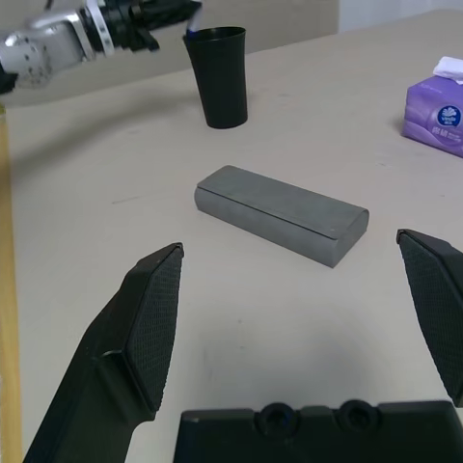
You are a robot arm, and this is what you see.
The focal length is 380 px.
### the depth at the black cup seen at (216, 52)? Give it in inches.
18.6 inches from the camera.

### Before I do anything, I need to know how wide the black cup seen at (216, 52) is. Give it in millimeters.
About 65 millimeters across.

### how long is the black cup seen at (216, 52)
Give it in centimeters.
It's 13.2 centimeters long.

